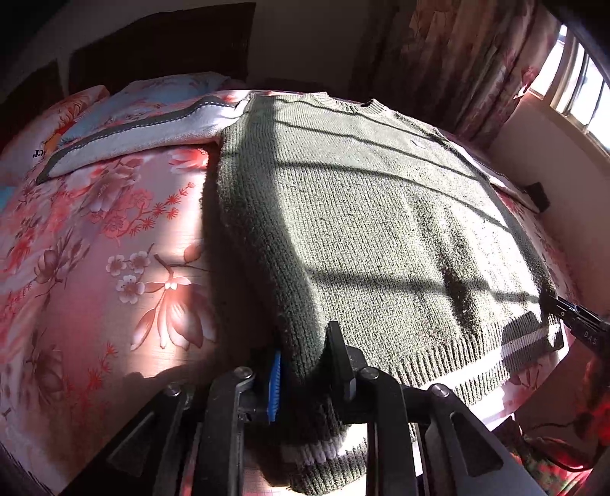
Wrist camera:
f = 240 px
Looking at this photo, what's the depth of the point at (300,405)?
3.5 inches
Depth reading at the grey-green knit sweater at (366,214)?
7.3 inches
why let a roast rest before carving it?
Resting lets the juices settle so less runs out when you slice it.
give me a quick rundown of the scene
A knit sweater is laid out on a bed with a pink floral sheet, with black gripper parts in the foreground. Pillows and a dark headboard are at the far end. A curtained window on the right lets in sunlight.
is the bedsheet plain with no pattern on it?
No, the bedsheet is printed with flowers.
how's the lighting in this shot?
Harsh sunlight with strong, dark shadows.
